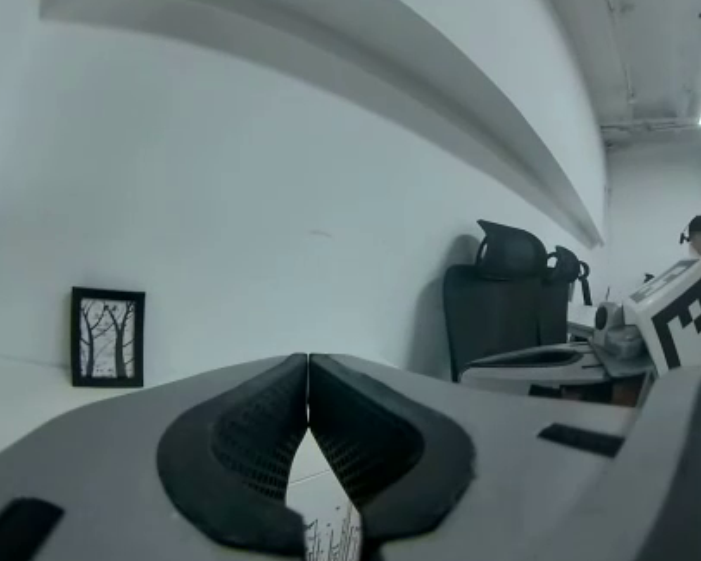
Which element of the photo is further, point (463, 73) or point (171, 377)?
point (463, 73)

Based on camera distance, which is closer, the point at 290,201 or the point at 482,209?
the point at 290,201

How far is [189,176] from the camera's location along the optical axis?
33.0cm

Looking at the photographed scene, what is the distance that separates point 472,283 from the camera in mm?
725

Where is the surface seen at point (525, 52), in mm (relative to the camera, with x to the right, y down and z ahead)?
(673, -756, 643)

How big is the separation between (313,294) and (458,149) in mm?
624

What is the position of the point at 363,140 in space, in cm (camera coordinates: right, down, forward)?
(3.5, -29.7, 50.9)

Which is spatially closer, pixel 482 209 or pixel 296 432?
pixel 296 432

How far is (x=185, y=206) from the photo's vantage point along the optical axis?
1.111ft

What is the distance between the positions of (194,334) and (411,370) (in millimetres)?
606

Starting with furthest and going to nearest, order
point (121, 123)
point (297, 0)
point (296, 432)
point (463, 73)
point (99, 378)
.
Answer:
point (463, 73), point (297, 0), point (99, 378), point (121, 123), point (296, 432)

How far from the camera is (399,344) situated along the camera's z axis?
28.10 inches

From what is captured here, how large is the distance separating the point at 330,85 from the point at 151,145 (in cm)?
36.4

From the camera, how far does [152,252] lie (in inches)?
12.81

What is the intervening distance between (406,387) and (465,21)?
752mm

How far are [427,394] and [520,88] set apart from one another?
96.2 centimetres

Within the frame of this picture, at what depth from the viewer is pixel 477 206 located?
0.836 m

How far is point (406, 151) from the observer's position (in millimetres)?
591

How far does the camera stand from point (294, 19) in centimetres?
34.5

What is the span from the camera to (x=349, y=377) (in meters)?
0.093

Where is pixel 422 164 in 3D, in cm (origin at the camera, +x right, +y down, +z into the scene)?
(19.5, -29.3, 63.4)

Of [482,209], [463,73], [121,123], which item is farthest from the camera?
[482,209]

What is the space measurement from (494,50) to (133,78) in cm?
84.1
